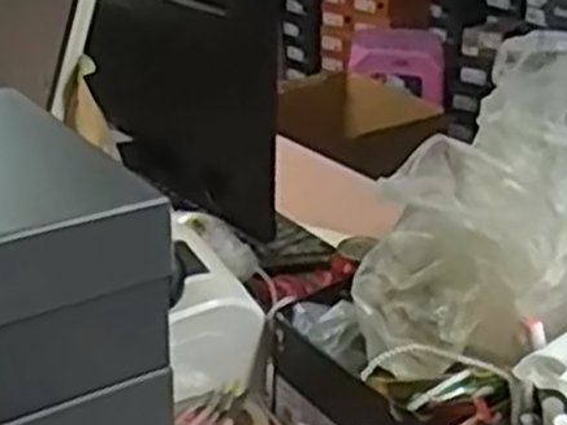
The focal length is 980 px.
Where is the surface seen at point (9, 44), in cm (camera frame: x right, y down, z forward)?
(-42.3, -25.9, 152.0)

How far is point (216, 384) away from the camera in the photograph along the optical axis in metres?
0.91

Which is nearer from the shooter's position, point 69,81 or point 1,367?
point 1,367

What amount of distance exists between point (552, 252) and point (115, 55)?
1.885 ft

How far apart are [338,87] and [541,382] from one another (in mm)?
1899

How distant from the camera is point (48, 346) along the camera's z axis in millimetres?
552

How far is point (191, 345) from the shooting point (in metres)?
0.90

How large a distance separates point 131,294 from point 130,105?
2.216ft

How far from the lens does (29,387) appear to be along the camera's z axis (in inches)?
21.92

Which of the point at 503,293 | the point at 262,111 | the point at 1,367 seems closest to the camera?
the point at 1,367

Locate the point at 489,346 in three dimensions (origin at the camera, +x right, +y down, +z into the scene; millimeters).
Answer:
(168, 109, 797)

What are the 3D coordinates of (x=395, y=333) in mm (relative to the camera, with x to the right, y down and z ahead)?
(99, 106, 862)

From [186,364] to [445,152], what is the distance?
30.8cm

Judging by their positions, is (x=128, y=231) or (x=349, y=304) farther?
(x=349, y=304)

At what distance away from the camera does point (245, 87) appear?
46.52 inches

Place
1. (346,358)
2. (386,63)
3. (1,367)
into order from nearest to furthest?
(1,367)
(346,358)
(386,63)

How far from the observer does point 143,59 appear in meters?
1.17

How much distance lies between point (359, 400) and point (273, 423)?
0.09 meters

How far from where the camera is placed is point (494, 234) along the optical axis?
79.2cm

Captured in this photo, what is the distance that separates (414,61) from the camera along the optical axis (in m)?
2.90

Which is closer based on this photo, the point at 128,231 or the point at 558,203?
the point at 128,231

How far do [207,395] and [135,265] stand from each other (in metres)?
0.36

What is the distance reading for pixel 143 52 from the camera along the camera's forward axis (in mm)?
1154
